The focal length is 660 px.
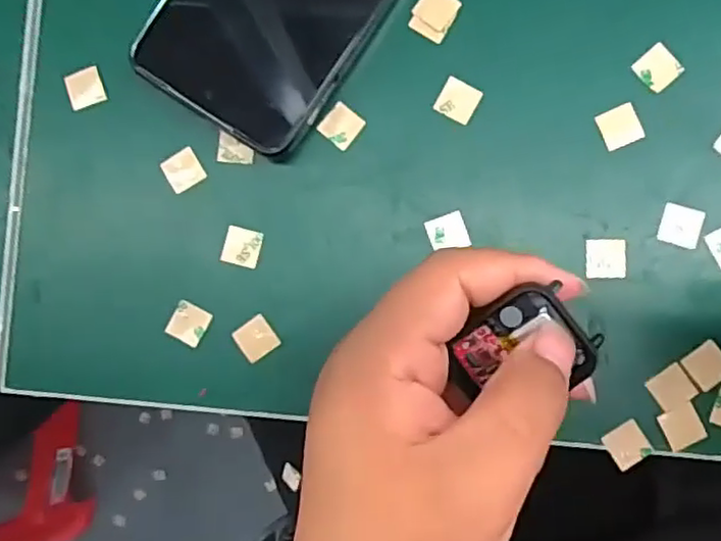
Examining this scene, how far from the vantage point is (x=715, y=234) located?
0.258 metres

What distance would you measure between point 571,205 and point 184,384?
17.6 cm

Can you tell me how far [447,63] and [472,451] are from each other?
0.163 m

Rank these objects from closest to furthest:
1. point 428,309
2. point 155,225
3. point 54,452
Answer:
point 428,309 → point 155,225 → point 54,452

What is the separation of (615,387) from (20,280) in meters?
0.253

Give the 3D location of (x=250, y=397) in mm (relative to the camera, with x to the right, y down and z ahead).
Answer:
(-46, 53, 281)

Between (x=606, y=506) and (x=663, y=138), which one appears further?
(x=606, y=506)

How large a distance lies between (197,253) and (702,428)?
0.217m

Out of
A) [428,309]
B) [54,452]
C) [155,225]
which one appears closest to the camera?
[428,309]

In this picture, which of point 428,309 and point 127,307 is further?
point 127,307

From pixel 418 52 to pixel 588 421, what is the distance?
0.540 ft

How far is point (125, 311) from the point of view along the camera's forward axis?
291 mm

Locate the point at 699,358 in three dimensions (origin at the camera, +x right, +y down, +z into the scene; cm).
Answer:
(13.4, 3.5, 25.8)

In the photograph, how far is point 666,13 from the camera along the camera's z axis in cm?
26.3

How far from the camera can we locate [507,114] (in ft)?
0.886

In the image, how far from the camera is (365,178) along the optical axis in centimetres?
27.6

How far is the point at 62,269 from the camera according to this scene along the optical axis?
0.290 metres

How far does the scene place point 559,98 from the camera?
0.877 feet

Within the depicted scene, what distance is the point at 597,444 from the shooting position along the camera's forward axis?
0.858ft

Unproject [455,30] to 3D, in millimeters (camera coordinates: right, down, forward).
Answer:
(39, -99, 273)

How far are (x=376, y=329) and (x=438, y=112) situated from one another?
112mm

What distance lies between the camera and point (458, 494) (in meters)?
0.177

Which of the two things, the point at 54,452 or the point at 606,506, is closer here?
the point at 606,506
